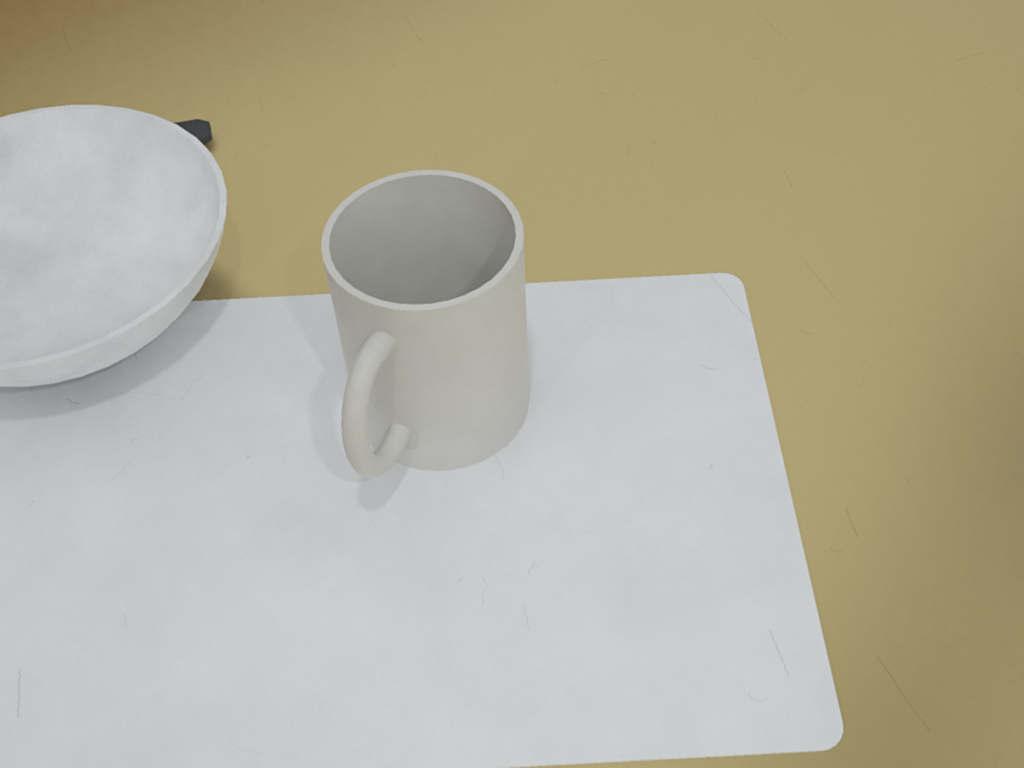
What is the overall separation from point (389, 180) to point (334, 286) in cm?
5.8

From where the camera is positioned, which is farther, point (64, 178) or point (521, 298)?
point (64, 178)

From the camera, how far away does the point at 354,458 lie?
0.474 meters

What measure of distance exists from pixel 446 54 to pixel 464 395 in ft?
1.008

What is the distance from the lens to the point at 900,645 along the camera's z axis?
0.475 metres

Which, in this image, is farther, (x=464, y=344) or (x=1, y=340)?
(x=1, y=340)

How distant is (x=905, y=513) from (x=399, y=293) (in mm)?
239

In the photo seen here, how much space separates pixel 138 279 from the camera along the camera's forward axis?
61.0cm

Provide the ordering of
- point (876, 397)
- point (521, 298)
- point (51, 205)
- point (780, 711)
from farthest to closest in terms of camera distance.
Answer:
point (51, 205), point (876, 397), point (521, 298), point (780, 711)

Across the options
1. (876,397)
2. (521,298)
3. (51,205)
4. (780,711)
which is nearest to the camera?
(780,711)

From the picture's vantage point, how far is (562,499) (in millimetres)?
522

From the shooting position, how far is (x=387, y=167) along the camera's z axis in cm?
66.6

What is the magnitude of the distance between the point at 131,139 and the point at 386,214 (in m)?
0.186

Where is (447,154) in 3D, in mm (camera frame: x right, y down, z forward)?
(-35, -126, 671)

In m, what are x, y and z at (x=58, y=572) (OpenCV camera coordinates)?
(-0.188, 0.078, 0.507)

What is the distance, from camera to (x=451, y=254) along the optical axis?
0.538 m

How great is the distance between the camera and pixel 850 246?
0.615 meters

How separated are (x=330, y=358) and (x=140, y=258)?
121 mm

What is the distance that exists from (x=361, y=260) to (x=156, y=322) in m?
0.096

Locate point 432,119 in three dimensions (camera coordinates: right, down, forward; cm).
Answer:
(-4.5, -14.9, 69.1)

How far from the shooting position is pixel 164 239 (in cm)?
61.8

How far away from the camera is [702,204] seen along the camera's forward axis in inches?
25.13
